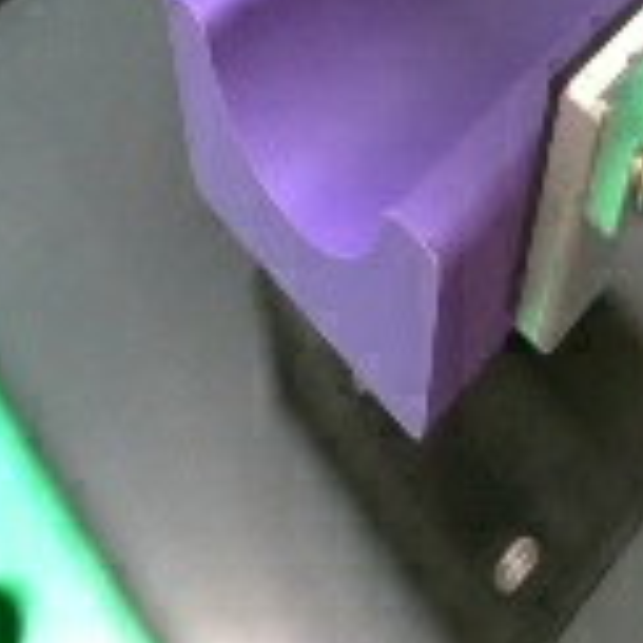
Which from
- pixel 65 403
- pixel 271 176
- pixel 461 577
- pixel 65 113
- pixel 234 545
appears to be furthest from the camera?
pixel 65 113

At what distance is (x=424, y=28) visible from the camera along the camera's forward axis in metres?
0.160

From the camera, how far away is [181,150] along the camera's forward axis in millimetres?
366

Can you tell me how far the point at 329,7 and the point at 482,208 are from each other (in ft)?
0.165

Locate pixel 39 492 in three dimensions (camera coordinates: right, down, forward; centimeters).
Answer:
(-8.7, 4.0, 26.0)

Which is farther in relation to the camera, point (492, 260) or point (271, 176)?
point (271, 176)

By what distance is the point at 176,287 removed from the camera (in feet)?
1.120

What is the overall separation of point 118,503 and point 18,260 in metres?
0.095

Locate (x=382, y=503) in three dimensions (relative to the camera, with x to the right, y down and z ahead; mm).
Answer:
(19, 43, 262)

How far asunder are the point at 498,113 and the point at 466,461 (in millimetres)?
191

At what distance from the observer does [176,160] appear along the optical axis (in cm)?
36.4

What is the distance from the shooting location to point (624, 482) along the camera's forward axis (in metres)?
0.294

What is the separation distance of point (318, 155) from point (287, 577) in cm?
17.6

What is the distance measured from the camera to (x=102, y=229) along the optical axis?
35.3cm

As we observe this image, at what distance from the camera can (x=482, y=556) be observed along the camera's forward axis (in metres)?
0.289

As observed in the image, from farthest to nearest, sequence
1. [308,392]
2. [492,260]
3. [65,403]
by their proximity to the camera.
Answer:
[65,403] → [308,392] → [492,260]

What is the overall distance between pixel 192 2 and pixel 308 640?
197 millimetres

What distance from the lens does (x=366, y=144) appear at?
0.150m

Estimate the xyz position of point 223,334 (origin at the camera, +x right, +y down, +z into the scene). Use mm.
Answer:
(-39, 4, 333)

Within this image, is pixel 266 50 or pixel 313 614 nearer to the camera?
pixel 266 50

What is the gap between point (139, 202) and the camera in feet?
1.171

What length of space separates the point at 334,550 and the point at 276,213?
0.175 metres

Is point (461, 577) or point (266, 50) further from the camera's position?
point (461, 577)
